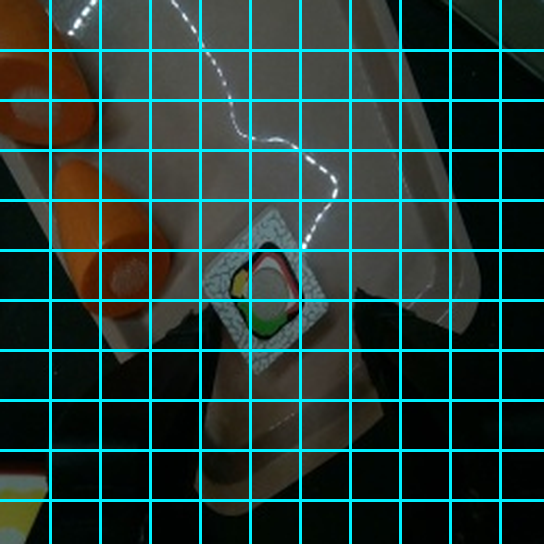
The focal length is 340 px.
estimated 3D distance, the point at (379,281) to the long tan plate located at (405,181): 4 centimetres
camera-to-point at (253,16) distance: 15 centimetres
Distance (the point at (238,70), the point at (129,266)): 8 centimetres
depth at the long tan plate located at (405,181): 16 centimetres
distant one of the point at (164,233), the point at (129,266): the point at (164,233)
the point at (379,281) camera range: 17 centimetres
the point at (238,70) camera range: 15 centimetres
